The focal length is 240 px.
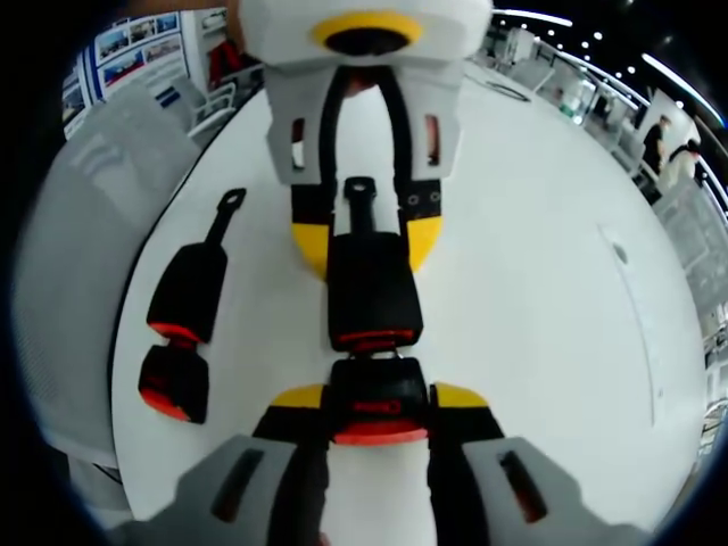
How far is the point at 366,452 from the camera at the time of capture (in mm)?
112

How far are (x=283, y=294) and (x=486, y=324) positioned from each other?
0.470 feet

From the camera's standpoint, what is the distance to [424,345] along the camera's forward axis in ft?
0.479

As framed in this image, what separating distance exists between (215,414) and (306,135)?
0.572 ft

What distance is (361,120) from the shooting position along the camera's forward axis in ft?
0.969

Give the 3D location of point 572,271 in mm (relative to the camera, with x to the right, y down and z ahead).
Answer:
(206, -6, 182)

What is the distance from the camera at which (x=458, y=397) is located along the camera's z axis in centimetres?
8.7

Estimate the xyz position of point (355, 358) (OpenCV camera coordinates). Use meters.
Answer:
(-0.008, 0.044, 0.124)

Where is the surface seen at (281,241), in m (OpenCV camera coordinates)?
(-0.071, -0.028, 0.181)

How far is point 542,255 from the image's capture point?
0.616 feet

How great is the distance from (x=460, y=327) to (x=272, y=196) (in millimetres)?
199

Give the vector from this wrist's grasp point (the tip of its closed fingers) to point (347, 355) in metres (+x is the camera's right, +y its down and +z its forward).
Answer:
(-0.018, -0.014, 0.015)

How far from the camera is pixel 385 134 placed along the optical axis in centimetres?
27.2

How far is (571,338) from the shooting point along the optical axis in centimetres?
14.7

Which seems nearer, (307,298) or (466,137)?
(307,298)

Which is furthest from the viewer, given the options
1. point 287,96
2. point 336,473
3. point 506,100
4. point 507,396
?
point 506,100

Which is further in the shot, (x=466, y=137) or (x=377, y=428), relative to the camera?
(x=466, y=137)

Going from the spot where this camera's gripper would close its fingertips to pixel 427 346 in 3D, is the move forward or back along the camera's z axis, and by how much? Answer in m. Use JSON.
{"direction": "forward", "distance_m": 0.020}

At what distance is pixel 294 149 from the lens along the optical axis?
0.104 meters

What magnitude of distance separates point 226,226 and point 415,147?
0.173m

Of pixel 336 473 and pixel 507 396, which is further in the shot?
pixel 507 396

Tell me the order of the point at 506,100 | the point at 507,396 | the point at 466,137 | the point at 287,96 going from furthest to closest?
the point at 506,100
the point at 466,137
the point at 507,396
the point at 287,96

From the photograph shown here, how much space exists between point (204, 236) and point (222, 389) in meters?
0.140

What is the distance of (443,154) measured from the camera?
107 mm

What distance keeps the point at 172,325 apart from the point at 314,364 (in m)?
0.097

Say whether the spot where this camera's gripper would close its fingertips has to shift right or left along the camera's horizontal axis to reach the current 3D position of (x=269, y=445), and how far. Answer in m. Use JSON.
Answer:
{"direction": "left", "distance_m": 0.035}

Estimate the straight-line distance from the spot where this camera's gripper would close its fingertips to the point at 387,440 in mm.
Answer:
33
